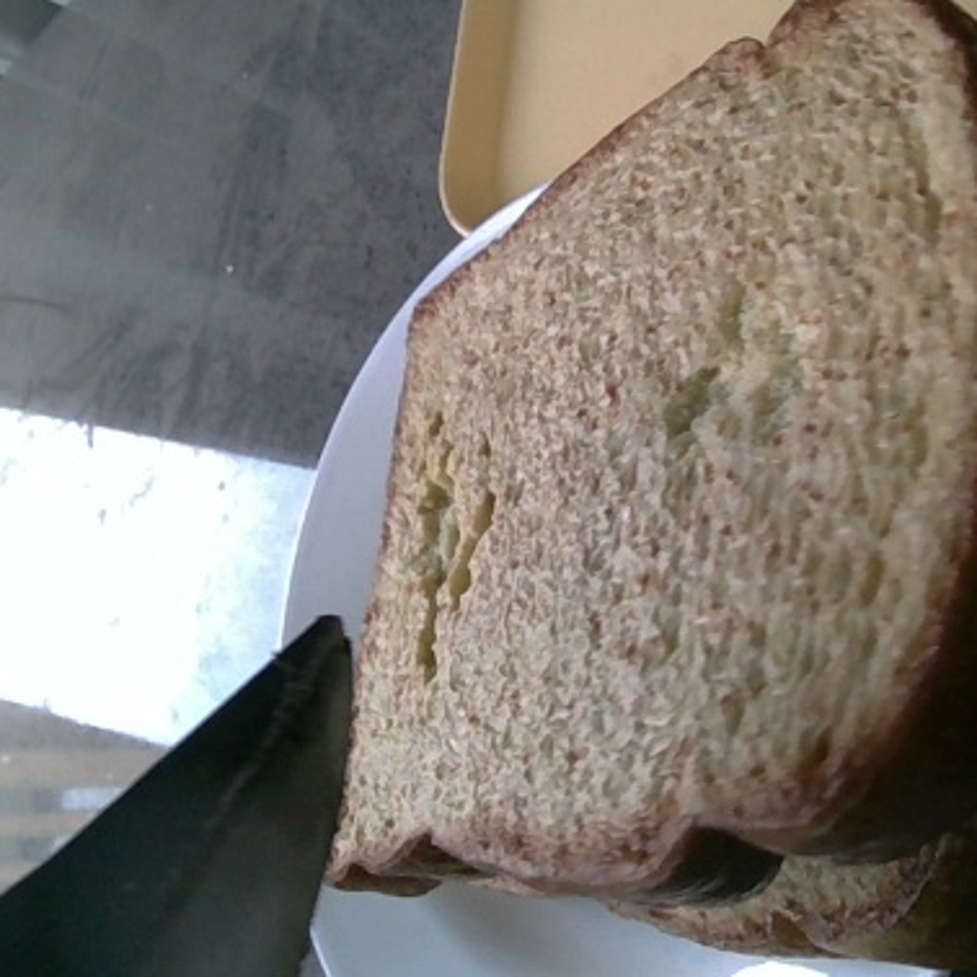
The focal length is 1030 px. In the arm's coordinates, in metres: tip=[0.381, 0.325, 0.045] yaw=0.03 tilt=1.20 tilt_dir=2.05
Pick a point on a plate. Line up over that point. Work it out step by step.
Plate: at (453, 955)
Going straight down, the gripper lands at: (759, 673)
Gap right in the image ~ -0.125 m
Gap up in the image ~ -0.029 m
Image right, in the arm's axes = (cos(yaw), sin(yaw)) = (cos(0.03), sin(0.03)) = (1.000, 0.030)
Image up, in the arm's axes = (-sin(yaw), cos(yaw)) = (-0.030, 1.000)
Move = gap right * image right + gap up * image up = -0.125 * (1.000, 0.030) + (-0.029) * (-0.030, 1.000) = (-0.124, -0.033) m
Target = tip + move = (0.381, 0.325) + (-0.124, -0.033) = (0.257, 0.292) m
Length of the move = sqrt((-0.124)**2 + (-0.033)**2) = 0.128 m
Lined up already (within 0.02 m)? 0.128 >= 0.02, so no
